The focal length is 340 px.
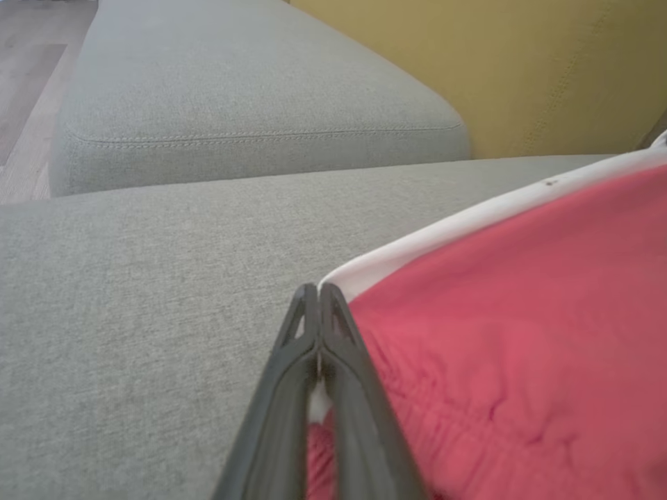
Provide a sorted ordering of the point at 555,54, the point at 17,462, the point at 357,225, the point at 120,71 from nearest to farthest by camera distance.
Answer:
the point at 17,462, the point at 357,225, the point at 120,71, the point at 555,54

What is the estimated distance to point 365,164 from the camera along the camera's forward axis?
0.441 metres

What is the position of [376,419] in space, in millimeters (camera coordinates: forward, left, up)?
(61, -8, -31)

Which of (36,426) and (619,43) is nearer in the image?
(36,426)

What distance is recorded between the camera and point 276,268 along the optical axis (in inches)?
6.45

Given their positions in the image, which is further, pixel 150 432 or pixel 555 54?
pixel 555 54

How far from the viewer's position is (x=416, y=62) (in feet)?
2.179

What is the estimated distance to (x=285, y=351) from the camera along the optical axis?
0.077 metres

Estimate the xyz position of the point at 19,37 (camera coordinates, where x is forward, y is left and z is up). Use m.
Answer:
(1.614, 1.599, 1.091)

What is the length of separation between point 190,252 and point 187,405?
0.269 feet

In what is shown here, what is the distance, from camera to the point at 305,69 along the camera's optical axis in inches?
18.66

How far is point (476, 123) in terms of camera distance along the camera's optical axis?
0.565m

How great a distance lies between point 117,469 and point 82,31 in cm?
254.7

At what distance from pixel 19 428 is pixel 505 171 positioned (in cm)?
34.7

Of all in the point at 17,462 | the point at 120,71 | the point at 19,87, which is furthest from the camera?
the point at 19,87

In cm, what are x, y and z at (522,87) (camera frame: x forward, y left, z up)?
(49.4, -26.7, 23.0)

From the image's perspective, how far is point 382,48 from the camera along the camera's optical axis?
749 millimetres

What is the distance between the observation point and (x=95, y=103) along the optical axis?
0.352 m

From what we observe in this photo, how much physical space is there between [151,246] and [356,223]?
0.113m

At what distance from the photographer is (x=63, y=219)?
0.589ft

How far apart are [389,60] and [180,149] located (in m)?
0.560

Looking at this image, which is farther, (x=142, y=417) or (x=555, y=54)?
(x=555, y=54)

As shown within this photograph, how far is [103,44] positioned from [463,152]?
55.9 centimetres
